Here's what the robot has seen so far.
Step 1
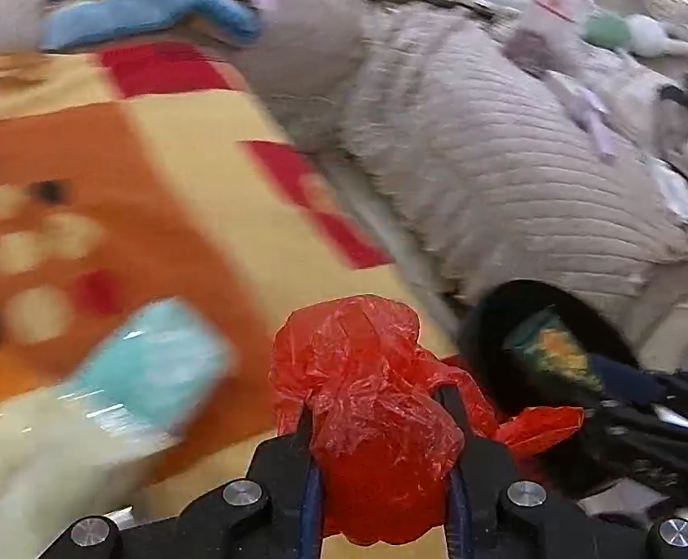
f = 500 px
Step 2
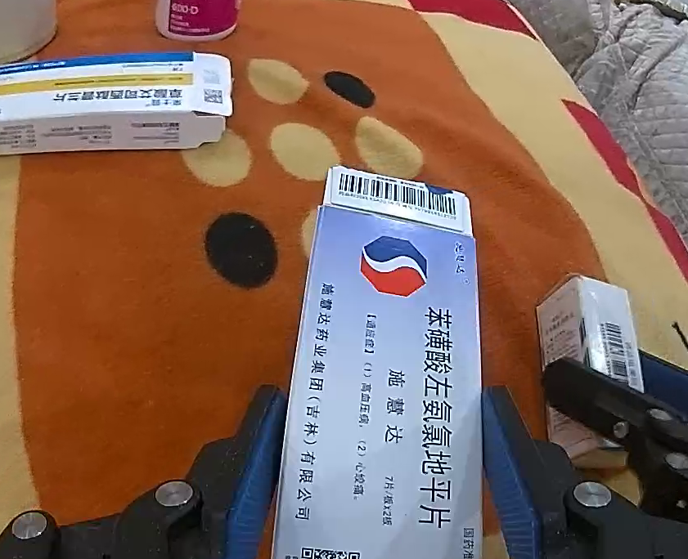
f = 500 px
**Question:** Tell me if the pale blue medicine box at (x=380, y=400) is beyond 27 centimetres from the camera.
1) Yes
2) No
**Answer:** 2)

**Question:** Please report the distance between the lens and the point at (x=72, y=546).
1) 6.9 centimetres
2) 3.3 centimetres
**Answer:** 1)

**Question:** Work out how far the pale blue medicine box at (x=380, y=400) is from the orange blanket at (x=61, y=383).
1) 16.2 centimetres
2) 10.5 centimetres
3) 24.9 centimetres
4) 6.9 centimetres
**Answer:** 2)

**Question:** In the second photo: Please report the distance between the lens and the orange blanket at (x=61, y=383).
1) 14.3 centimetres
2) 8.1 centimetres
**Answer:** 1)

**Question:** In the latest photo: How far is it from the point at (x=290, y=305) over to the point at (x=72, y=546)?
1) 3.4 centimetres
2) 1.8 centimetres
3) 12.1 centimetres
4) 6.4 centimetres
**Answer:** 3)

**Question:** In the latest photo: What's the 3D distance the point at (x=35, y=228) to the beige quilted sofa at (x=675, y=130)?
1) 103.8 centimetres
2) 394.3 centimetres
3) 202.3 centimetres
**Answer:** 1)

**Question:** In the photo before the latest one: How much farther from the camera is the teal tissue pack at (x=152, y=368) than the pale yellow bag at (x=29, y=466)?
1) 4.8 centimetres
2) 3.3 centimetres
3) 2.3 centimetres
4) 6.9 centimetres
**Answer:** 4)

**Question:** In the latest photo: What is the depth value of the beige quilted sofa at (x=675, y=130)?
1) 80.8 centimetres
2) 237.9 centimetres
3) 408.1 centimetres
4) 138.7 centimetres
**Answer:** 1)

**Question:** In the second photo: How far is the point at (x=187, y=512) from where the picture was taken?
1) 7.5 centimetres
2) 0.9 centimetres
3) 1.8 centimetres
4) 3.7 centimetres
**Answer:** 1)

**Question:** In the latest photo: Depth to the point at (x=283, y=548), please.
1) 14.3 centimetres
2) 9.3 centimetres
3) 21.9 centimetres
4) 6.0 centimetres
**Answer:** 2)

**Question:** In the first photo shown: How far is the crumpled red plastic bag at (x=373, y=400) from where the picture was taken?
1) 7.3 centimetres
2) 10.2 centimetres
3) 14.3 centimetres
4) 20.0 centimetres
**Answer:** 2)

